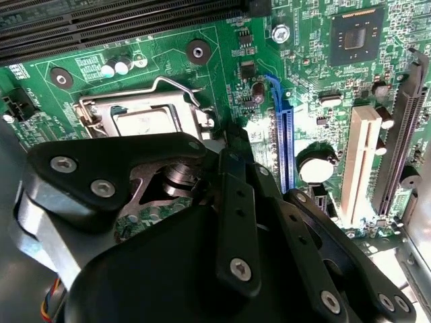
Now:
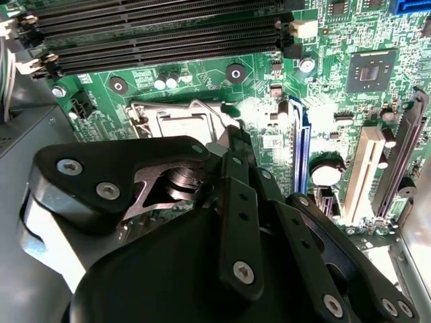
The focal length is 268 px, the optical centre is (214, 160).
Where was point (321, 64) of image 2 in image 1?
[297, 32]
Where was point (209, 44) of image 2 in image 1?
[160, 14]
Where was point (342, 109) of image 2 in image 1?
[327, 87]
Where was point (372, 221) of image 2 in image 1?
[373, 222]
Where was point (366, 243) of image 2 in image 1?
[369, 248]
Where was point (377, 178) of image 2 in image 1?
[375, 169]
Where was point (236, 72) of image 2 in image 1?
[198, 50]
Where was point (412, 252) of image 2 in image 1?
[422, 253]
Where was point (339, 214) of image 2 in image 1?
[335, 215]
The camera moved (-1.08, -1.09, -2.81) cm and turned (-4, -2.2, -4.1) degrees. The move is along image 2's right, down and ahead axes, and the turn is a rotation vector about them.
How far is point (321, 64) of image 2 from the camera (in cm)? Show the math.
Match in image 1: (297, 32)
Lens distortion: small
Without the rotation = (297, 32) rotated by (4, 2.2, 4.1) degrees = (322, 13)
Shift in y = 13 - 64 = -51 px
Pixels from centre = 13 - 160 = -147 px
Depth = (focal length * move down - pixels from centre * move ahead) / shift = (268 * (-1.09) - (-147) * (-2.81)) / (-51) = (-292.12 - 413.07) / (-51) = -705.19 / (-51) = 13.8 cm
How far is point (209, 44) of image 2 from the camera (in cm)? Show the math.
Match in image 1: (160, 14)
Lens distortion: small
Without the rotation = (160, 14) rotated by (4, 2.2, 4.1) degrees = (180, -14)
Shift in y = -14 - 44 = -58 px
Pixels from centre = -14 - 160 = -174 px
Depth = (focal length * move down - pixels from centre * move ahead) / shift = (268 * (-1.09) - (-174) * (-2.81)) / (-58) = (-292.12 - 488.94) / (-58) = -781.06 / (-58) = 13.5 cm
